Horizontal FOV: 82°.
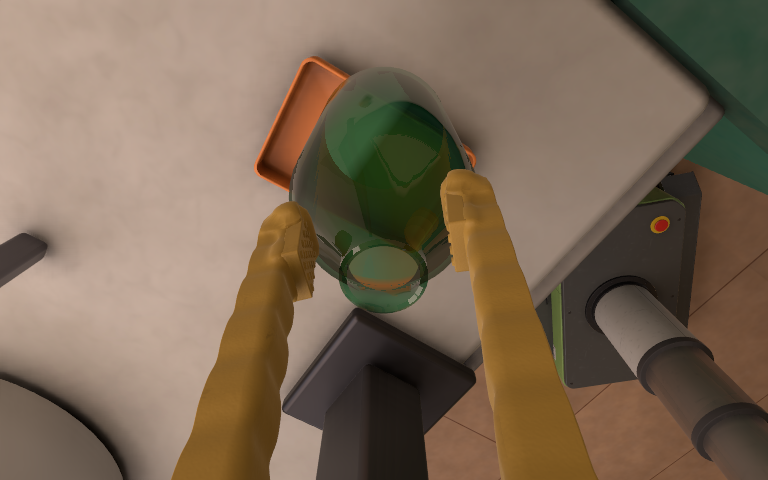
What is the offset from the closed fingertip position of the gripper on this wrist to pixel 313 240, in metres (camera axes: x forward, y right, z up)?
(-0.003, -0.025, -0.009)

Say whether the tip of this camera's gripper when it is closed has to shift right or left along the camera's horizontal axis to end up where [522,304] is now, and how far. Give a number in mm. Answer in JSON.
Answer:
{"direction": "right", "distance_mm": 32}

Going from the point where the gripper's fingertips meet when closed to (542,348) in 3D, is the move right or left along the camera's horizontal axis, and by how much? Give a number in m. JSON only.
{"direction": "right", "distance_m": 0.031}

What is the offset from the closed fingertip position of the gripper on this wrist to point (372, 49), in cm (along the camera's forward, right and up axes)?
(22.8, -0.8, 16.3)

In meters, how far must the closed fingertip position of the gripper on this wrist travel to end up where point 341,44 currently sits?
0.283

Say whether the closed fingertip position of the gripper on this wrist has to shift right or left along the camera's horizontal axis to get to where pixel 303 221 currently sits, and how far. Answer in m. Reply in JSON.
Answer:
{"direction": "left", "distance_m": 0.027}

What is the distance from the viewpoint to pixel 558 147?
441 millimetres

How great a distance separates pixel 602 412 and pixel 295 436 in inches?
61.65

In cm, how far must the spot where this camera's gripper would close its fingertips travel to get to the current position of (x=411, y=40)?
28.3

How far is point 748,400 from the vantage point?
841mm

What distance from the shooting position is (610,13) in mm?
392

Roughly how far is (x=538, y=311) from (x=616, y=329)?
265mm

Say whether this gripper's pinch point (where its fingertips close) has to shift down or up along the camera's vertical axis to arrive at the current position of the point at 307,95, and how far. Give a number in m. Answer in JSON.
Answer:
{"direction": "up", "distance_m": 0.126}

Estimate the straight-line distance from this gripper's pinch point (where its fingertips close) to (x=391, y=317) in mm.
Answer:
369

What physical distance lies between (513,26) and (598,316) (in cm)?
103.0

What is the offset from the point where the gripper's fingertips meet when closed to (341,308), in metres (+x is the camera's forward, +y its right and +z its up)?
(0.349, -0.047, -0.089)

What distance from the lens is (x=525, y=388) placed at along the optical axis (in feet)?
0.245

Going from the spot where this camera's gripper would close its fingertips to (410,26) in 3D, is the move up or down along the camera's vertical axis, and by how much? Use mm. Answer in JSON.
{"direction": "up", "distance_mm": 180}

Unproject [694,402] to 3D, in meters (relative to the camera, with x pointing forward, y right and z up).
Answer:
(0.874, 0.609, -0.319)

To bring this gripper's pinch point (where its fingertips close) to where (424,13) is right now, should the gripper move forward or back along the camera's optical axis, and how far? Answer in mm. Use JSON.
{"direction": "forward", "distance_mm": 216}
